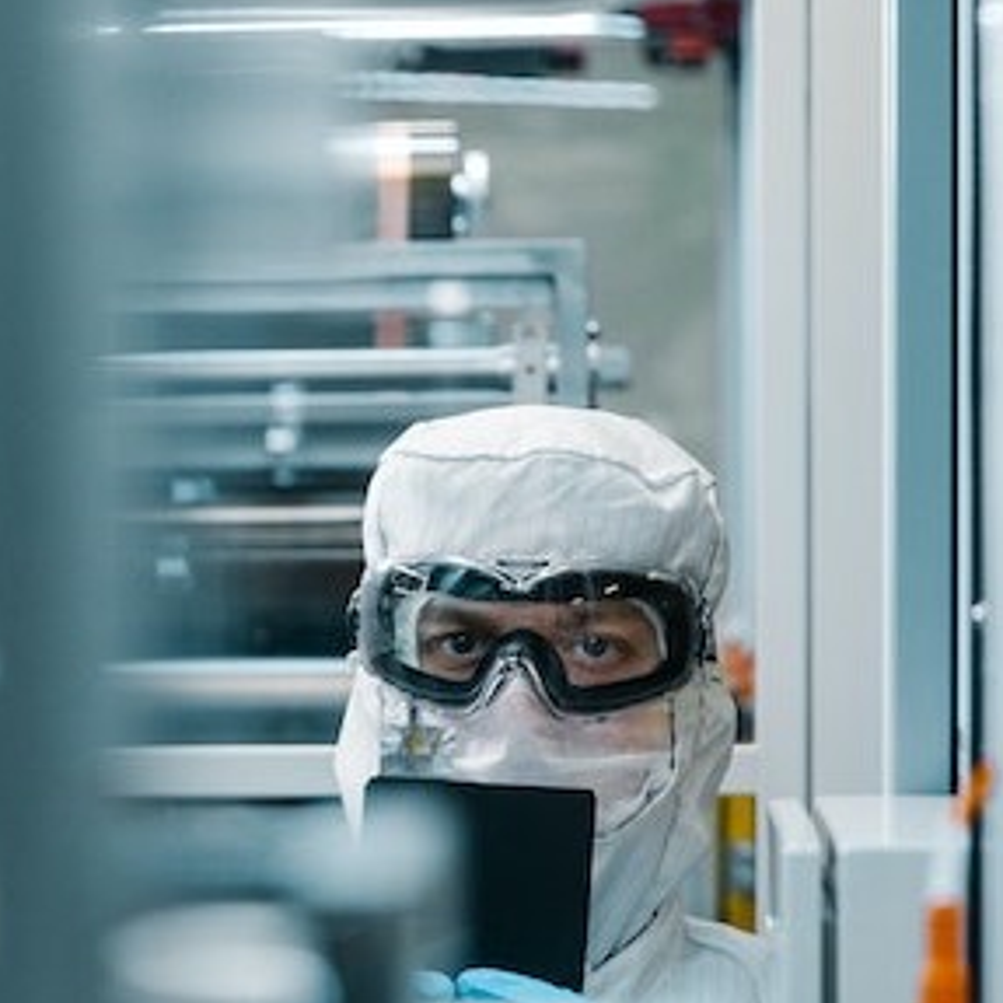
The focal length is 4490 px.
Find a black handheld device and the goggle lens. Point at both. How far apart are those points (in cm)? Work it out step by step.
Black handheld device: at (515, 871), depth ≈ 231.4 cm
Goggle lens: at (532, 627), depth ≈ 244.6 cm
Offset across the image ≈ 13.2 cm
Depth offset = 244.6 − 231.4 = 13.2 cm
Distance = √(offset across the image² + depth offset²) = √(13.2² + 13.2²) = 18.7 cm
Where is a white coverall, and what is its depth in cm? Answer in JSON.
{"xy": [630, 952], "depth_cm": 248.8}
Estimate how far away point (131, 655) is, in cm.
128.1
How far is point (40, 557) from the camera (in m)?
1.273
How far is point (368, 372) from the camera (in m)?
3.001
